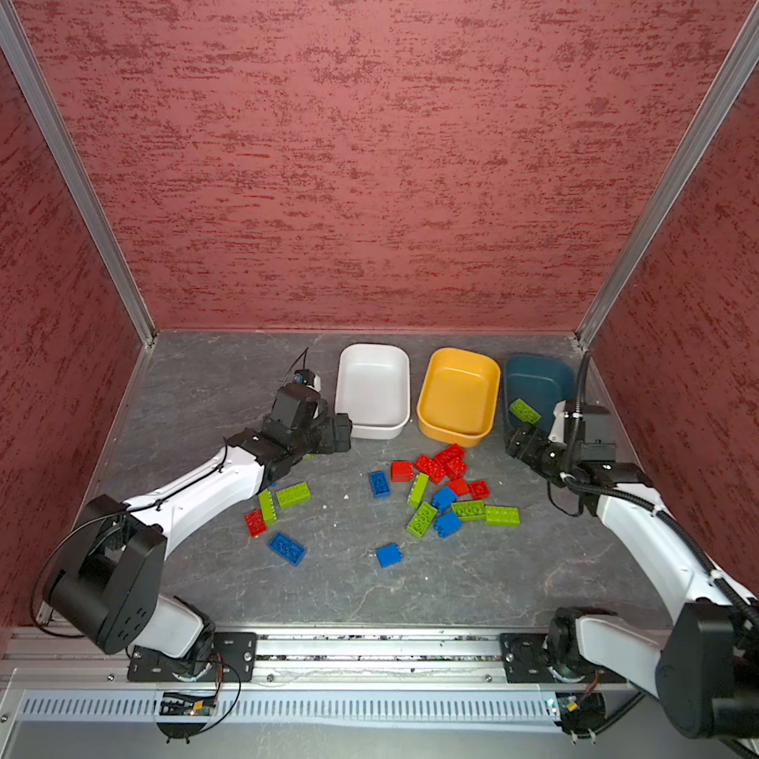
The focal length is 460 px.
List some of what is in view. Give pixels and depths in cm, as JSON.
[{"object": "green lego brick long", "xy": [288, 498], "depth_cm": 92.3}, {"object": "blue square lego brick", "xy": [389, 555], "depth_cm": 87.0}, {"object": "small red lego brick", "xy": [254, 521], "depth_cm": 89.1}, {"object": "large blue lego brick", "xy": [288, 549], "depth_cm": 85.9}]
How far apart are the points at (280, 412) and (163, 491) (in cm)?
21.5
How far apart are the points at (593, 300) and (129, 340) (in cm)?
121.5
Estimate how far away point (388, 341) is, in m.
1.22
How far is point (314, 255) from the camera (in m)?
1.08
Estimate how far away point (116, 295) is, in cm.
113.4
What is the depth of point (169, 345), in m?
1.22
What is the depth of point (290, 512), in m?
0.92
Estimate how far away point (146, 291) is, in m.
1.17
